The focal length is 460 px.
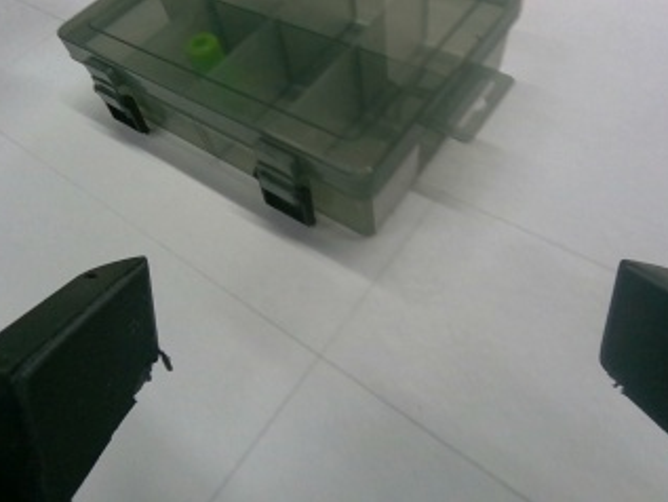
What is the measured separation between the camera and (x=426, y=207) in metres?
0.21

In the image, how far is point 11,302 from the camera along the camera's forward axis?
0.697ft

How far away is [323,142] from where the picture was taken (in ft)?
0.56

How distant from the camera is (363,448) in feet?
0.53

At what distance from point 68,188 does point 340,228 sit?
0.498 ft

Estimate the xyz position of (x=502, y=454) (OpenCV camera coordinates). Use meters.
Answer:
(0.057, 0.069, 0.154)

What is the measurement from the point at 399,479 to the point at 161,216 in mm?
160

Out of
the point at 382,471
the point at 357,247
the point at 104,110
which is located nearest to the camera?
the point at 382,471

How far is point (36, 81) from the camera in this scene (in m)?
0.30

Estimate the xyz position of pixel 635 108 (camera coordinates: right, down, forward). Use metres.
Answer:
(0.147, -0.069, 0.221)

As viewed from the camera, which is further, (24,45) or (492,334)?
(24,45)

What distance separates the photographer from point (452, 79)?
184mm

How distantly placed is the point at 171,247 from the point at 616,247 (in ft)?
0.64

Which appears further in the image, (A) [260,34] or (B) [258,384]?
(A) [260,34]

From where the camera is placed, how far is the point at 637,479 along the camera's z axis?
0.477 feet

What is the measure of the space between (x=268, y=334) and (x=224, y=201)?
7.5 cm

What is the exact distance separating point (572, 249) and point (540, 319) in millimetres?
35

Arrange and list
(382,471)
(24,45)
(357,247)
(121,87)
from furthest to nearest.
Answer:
(24,45)
(121,87)
(357,247)
(382,471)

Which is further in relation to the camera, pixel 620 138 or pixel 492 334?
pixel 620 138

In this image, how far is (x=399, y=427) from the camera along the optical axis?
0.534 feet

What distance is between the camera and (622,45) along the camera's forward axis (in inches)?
9.59

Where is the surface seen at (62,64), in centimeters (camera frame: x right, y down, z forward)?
(-18.2, -12.5, 30.4)

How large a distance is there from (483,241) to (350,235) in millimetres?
57
